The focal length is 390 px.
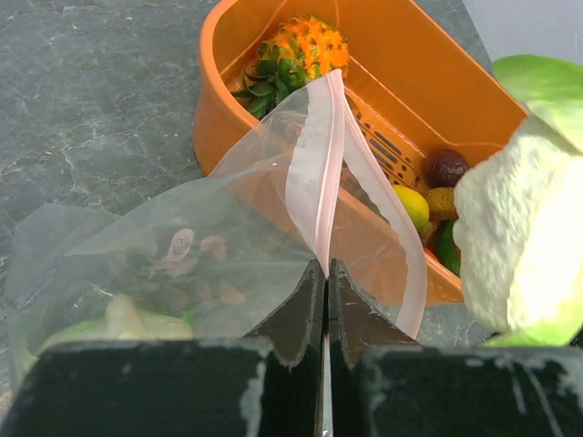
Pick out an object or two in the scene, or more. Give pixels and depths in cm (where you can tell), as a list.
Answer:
- pineapple (300, 50): 40.8 cm
- clear zip-top bag (168, 254)

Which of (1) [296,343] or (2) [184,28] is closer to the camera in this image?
(1) [296,343]

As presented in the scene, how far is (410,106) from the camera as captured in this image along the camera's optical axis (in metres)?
0.52

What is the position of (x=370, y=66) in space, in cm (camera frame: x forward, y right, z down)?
(50.8, 10.4, -19.9)

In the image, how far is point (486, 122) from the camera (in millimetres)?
485

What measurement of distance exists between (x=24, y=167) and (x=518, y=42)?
85.3 centimetres

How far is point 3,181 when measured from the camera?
1.219ft

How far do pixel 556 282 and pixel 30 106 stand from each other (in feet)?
1.49

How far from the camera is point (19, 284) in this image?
351 millimetres

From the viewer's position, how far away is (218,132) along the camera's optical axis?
0.34 meters

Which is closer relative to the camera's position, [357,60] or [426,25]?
[426,25]

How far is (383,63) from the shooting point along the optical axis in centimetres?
49.4

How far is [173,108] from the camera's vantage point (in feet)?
1.50

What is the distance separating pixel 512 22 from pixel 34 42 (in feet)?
2.67

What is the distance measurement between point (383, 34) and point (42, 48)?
0.37m

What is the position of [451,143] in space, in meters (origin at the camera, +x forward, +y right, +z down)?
(0.535, 0.226, -0.106)

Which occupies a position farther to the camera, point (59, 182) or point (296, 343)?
point (59, 182)

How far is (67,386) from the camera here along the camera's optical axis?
0.03 m
